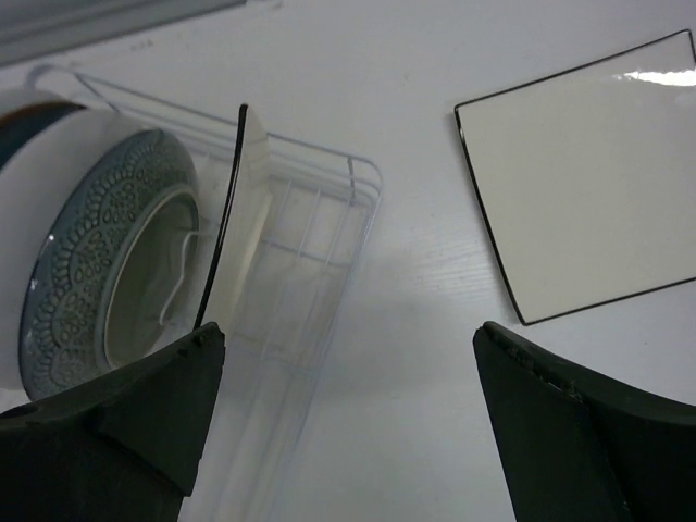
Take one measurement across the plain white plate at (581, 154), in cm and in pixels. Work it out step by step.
Real span ≈ 22.0 cm
Edge pixels: (571, 71), (633, 295)
Apparent span = √((633 − 571)² + (295 − 71)²) = 232 px
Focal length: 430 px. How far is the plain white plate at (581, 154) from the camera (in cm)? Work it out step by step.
Depth = focal length × real span ÷ apparent span = 430 × 22.0 ÷ 232 = 40.8 cm
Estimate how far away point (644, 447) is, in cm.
6.2
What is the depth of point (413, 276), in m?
0.41
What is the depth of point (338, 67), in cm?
43.2
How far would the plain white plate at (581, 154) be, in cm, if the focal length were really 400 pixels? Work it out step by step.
Depth = focal length × real span ÷ apparent span = 400 × 22.0 ÷ 232 = 37.9 cm
